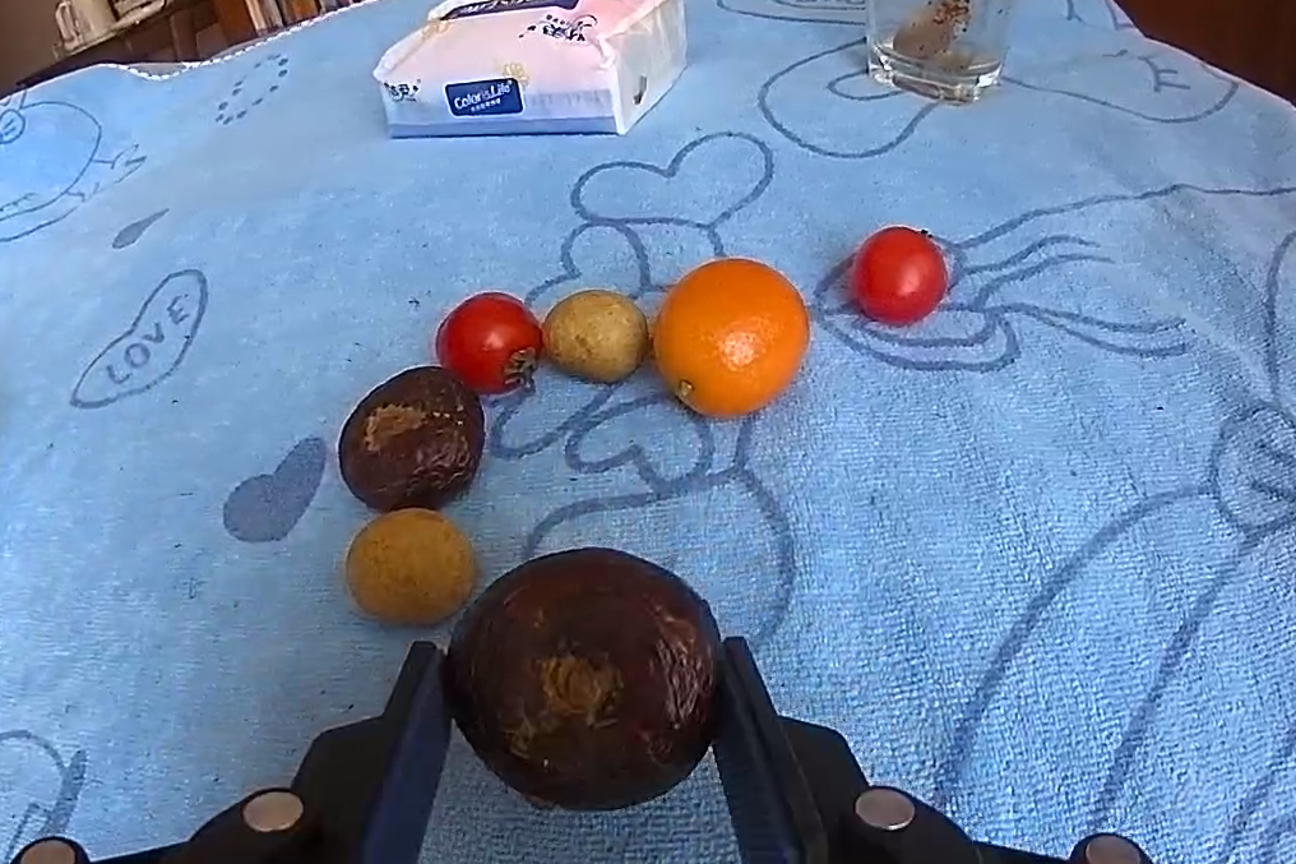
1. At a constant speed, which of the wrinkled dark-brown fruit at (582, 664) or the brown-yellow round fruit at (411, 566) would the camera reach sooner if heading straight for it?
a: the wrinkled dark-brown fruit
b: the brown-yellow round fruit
a
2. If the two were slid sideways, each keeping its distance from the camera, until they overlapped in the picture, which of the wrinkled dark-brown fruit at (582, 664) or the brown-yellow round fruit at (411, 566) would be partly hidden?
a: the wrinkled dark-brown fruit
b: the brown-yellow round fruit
b
